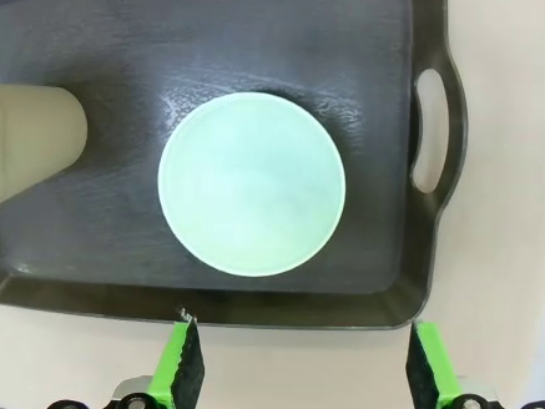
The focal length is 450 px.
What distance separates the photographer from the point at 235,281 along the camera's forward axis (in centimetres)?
34.5

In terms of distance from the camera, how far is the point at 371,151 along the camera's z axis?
31.1cm

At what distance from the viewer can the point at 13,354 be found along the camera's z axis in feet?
1.30

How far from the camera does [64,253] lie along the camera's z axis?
1.167 feet

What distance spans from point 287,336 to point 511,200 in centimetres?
20.9

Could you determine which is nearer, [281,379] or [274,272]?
[274,272]

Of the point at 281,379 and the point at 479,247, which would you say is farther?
the point at 281,379

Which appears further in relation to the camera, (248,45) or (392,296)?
(392,296)

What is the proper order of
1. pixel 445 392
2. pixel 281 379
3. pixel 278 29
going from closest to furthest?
pixel 445 392, pixel 278 29, pixel 281 379

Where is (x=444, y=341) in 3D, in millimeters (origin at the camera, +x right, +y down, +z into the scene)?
(143, 114, 348)

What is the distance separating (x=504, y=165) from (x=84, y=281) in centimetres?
35.1

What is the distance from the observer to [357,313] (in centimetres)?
32.6

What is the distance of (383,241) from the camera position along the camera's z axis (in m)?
0.33

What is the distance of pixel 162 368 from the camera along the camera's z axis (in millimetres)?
115

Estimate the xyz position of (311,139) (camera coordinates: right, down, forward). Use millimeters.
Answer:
(23, -39, 266)

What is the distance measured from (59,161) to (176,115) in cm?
9.1

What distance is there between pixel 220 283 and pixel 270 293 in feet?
0.13

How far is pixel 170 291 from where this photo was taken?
350 millimetres

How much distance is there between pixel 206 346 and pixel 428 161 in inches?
9.14

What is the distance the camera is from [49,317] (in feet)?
1.24

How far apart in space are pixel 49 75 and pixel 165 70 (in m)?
0.10

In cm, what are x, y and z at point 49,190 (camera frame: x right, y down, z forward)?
(-18.4, -1.2, 34.2)

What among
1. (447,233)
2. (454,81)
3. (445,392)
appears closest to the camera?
(445,392)
